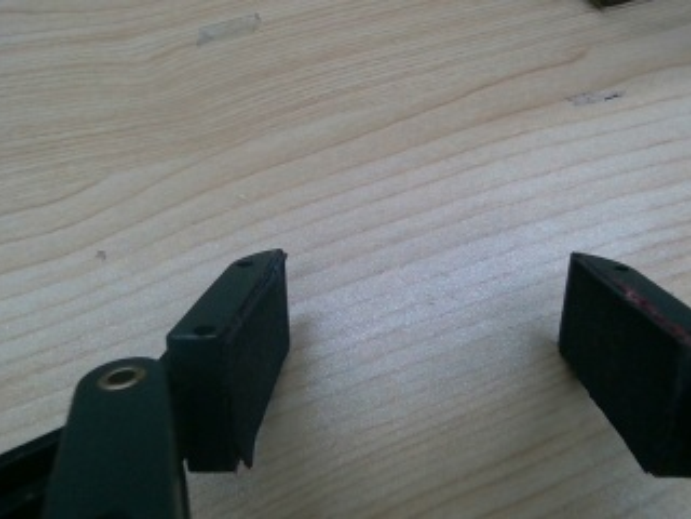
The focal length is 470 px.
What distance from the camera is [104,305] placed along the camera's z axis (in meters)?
0.116

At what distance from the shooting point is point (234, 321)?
0.224 feet

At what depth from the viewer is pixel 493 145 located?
0.439 feet

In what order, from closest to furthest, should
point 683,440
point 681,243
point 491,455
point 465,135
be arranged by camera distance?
point 683,440 → point 491,455 → point 681,243 → point 465,135

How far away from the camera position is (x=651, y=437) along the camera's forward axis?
66 mm

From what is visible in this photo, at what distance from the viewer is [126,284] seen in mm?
119

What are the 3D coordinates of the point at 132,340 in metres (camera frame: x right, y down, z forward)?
(-0.049, 0.019, 0.111)

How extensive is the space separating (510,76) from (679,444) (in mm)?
121

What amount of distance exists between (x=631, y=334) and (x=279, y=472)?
70 mm

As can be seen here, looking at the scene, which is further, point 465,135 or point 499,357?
point 465,135

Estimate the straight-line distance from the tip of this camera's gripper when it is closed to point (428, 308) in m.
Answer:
0.005

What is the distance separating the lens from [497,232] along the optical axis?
0.119 meters

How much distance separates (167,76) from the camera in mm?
157

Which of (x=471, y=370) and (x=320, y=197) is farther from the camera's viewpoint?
(x=320, y=197)

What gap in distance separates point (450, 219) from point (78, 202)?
0.330ft

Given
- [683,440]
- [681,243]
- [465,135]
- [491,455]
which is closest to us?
[683,440]

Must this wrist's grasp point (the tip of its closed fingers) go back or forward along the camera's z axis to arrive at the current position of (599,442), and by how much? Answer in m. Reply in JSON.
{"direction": "back", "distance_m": 0.020}

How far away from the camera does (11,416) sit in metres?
0.105

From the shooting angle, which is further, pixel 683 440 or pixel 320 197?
pixel 320 197

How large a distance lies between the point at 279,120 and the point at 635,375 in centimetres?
11.6

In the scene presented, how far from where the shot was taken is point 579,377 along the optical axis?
9.4cm

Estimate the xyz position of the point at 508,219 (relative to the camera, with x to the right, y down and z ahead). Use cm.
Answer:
(4.3, -1.1, 12.1)

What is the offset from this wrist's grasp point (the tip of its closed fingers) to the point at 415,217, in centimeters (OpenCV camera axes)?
(0.1, -1.9, 1.1)

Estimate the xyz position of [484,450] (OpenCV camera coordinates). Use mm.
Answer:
(28, 39, 93)

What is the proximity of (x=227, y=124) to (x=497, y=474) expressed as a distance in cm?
11.9

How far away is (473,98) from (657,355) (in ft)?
0.338

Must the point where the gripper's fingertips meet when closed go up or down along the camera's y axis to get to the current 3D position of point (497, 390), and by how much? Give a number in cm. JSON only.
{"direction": "down", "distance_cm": 2.1}
